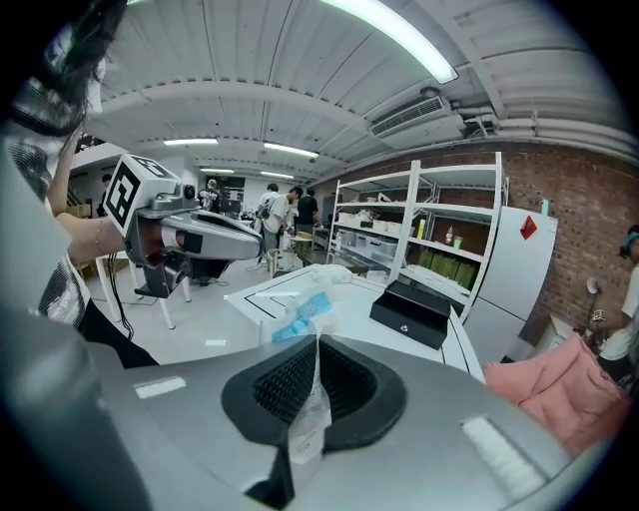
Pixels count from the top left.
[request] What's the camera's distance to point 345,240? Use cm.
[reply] 300.1 cm
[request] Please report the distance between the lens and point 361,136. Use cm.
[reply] 254.0 cm
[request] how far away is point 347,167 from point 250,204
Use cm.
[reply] 401.8 cm
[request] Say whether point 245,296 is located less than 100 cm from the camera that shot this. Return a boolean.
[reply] true
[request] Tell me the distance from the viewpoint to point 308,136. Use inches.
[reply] 111.4 in
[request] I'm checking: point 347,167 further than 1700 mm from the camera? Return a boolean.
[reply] true
